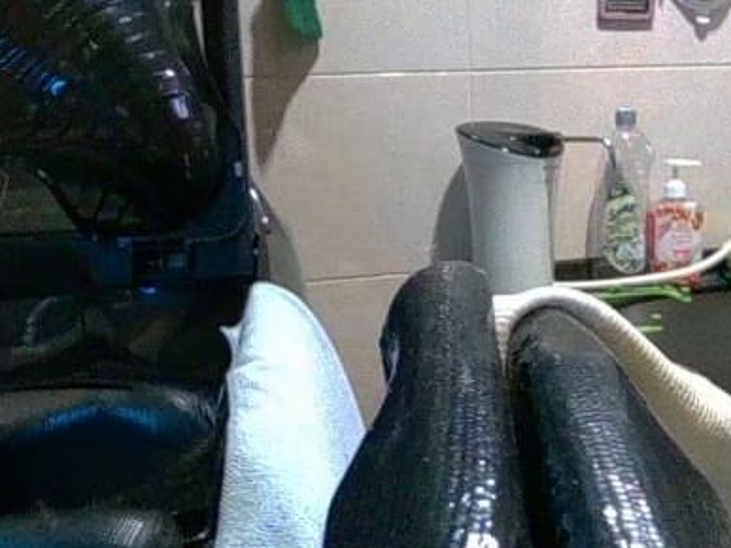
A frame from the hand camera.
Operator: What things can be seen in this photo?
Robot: There is a tall grey container with a black top, a clear bottle, a pump bottle, pale cloth-like material, shiny black textured shapes, a black object on the left and a tiled wall.
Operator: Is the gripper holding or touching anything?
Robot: It isn't clear from this photo whether the gripper is holding or touching anything.
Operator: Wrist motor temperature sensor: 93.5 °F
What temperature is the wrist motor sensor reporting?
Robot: The wrist motor sensor is reporting 93.5 °F.
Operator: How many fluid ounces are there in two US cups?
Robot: 16 fluid ounces
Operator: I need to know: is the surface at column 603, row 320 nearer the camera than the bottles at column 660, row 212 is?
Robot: yes
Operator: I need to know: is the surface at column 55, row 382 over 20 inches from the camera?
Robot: yes
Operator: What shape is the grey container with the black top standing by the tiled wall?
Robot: A tall, tapered cylinder
